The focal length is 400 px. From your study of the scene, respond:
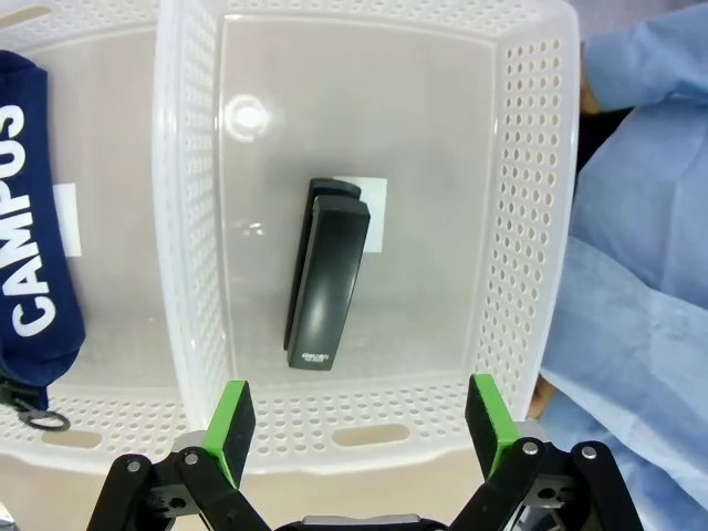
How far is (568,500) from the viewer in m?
0.08

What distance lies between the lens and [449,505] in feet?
1.24

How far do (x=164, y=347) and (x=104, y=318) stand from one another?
50 millimetres

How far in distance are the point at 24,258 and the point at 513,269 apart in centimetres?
32.1

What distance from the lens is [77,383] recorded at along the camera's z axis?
256mm

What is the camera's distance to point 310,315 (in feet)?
0.75

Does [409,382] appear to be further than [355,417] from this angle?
Yes

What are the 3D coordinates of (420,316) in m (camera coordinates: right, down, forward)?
(0.049, 0.032, 0.292)

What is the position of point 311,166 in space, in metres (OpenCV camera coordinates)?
(-0.027, -0.067, 0.245)

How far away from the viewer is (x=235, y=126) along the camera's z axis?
0.23 metres

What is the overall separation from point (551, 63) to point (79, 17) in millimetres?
279

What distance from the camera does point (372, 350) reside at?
0.29 metres

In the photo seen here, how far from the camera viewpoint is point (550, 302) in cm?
22.6

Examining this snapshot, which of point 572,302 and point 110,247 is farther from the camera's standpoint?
point 572,302

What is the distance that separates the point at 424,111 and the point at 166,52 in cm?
16.3

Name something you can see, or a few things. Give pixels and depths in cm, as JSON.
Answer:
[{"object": "stapler", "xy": [326, 278], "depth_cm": 21.8}, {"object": "pouch", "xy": [34, 254], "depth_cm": 20.2}]

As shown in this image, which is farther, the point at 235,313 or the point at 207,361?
the point at 235,313

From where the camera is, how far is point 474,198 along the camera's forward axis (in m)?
0.27
